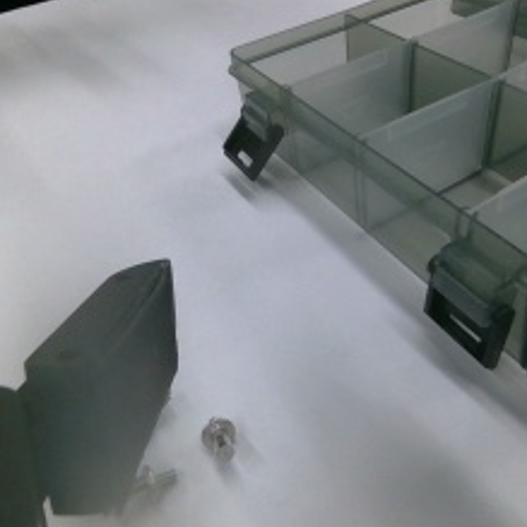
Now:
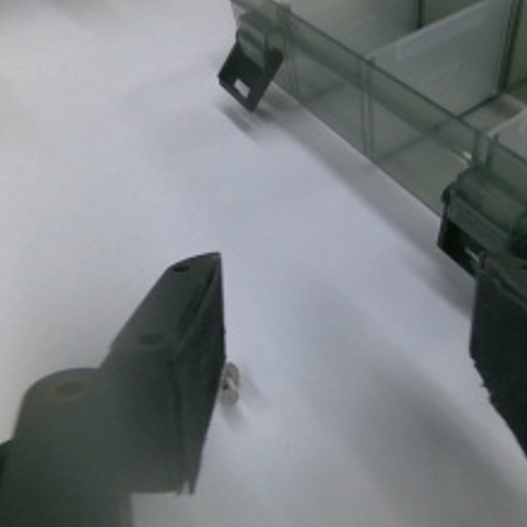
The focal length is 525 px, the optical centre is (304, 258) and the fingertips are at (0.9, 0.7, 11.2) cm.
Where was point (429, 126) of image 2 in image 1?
[415, 200]
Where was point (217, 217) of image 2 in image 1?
[217, 279]
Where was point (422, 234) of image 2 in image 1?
[410, 300]
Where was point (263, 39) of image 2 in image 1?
[266, 116]
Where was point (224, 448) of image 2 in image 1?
[219, 504]
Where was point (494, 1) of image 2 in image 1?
[476, 89]
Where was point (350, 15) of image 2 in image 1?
[346, 96]
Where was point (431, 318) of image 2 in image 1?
[420, 381]
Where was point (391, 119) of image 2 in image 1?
[380, 192]
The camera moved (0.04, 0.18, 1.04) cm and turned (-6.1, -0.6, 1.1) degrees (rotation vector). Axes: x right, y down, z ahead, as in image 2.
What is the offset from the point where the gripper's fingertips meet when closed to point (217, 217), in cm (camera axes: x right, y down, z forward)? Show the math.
Match in image 1: (217, 279)
Lens distortion: small
With the camera's turn undone = (217, 279) rotated by (6.1, 0.6, -1.1) degrees = (222, 225)
Shift in y = 225 - 217 = 8 px, too small to triangulate
Estimated depth ≈ 17.9 cm
Right of the camera = (x - centre x) · depth / focal length = (217 - 304) · 17.9 / 525 = -3.0 cm
Down from the camera = (y - centre y) · depth / focal length = (217 - 258) · 17.9 / 525 = -1.4 cm
Offset = (right, down, depth) - fingertips = (-3.0, -1.4, 17.9) - (0.9, 0.7, 11.2) = (-3.9, -2.1, 6.7) cm
Would the fingertips close on that exact spot? no
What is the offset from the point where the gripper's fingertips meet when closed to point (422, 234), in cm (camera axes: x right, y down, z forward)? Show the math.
Match in image 1: (410, 300)
Lens distortion: small
With the camera's turn undone = (410, 300) rotated by (6.1, 0.6, -1.1) degrees = (416, 242)
Shift in y = 242 - 234 = 8 px, too small to triangulate
Estimated depth ≈ 16.2 cm
Right of the camera = (x - centre x) · depth / focal length = (422 - 304) · 16.2 / 525 = 3.6 cm
Down from the camera = (y - centre y) · depth / focal length = (234 - 258) · 16.2 / 525 = -0.7 cm
Offset = (right, down, depth) - fingertips = (3.6, -0.7, 16.2) - (0.9, 0.7, 11.2) = (2.7, -1.4, 5.0) cm
Would the fingertips close on that exact spot? no
